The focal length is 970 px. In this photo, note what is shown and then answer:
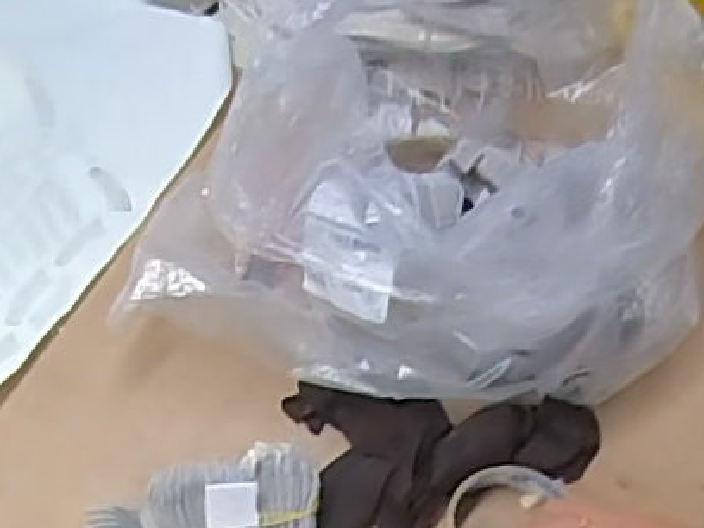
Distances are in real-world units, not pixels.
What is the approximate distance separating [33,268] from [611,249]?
17.03 inches

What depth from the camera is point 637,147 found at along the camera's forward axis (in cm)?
68.6

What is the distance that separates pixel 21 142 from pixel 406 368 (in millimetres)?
429

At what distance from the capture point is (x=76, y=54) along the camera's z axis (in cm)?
87.2

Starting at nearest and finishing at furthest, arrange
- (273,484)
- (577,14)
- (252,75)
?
(273,484) → (252,75) → (577,14)

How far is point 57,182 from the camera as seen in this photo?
820mm

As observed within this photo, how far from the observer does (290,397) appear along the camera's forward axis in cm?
69.7

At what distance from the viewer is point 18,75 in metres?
0.85

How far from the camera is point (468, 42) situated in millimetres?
880

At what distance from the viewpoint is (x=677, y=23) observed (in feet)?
3.10

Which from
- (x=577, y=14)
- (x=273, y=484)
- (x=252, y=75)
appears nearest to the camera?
(x=273, y=484)

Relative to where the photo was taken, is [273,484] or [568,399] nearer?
[273,484]

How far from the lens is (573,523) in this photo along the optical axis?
501 millimetres

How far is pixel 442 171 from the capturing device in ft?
2.58

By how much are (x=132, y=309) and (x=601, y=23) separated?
51.8 centimetres

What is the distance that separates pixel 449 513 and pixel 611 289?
0.18 meters

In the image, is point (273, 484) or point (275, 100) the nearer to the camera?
point (273, 484)

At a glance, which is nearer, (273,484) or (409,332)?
(273,484)

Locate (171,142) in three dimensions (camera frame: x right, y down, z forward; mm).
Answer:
(-167, -112, 883)

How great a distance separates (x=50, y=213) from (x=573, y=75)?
1.572ft

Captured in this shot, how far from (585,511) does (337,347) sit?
0.23 metres

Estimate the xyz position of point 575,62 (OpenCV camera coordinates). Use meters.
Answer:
(0.194, -0.178, 0.912)

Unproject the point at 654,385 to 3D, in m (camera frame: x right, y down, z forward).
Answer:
(0.207, 0.086, 0.716)
